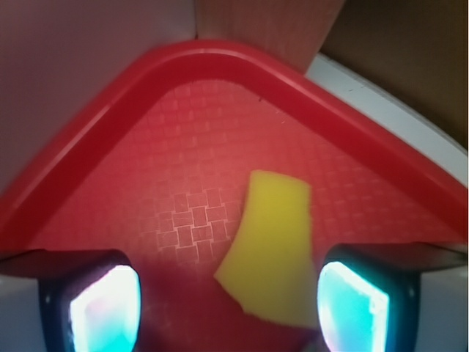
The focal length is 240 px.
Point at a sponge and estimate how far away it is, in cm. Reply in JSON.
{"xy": [271, 246], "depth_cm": 9.2}
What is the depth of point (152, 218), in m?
0.118
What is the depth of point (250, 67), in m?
0.133
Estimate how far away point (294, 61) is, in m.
0.131
